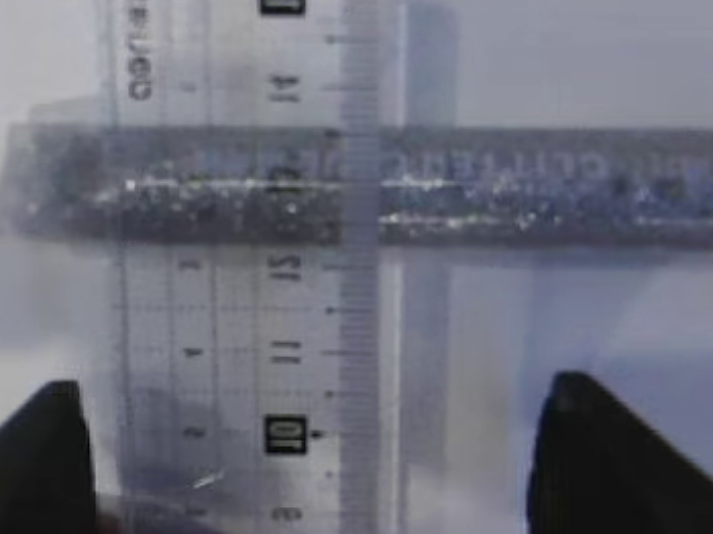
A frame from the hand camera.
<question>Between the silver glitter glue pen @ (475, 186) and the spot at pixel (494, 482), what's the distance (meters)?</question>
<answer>0.04 m.</answer>
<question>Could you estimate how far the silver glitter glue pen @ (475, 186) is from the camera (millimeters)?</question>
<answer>111 mm.</answer>
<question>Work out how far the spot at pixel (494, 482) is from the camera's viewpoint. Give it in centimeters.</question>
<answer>13 cm.</answer>
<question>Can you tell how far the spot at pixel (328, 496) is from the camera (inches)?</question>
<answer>5 in.</answer>
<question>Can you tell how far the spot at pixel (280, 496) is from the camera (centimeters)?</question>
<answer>12 cm.</answer>
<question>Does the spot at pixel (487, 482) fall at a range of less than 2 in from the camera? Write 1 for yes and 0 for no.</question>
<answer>0</answer>
